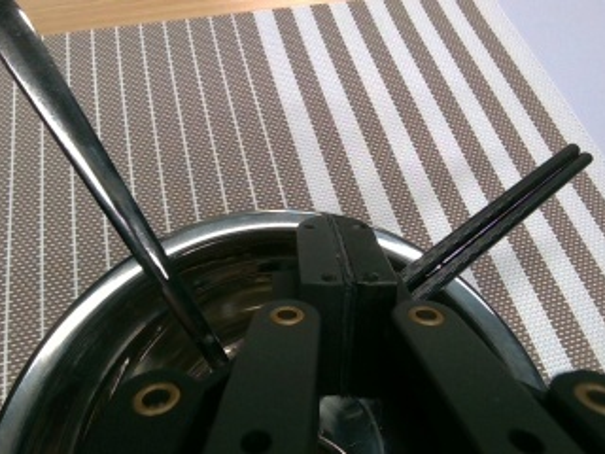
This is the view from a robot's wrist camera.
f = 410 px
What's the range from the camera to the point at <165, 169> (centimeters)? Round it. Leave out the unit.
19
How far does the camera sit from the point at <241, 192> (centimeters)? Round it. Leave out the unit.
18
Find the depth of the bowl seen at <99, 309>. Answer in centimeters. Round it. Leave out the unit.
11
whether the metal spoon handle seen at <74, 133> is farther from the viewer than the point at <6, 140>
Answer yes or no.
No
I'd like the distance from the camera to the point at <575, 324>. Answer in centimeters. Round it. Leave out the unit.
17
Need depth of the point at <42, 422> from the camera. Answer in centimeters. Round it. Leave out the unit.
10
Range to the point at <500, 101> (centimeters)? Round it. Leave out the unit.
22
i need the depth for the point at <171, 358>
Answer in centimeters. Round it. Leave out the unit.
11
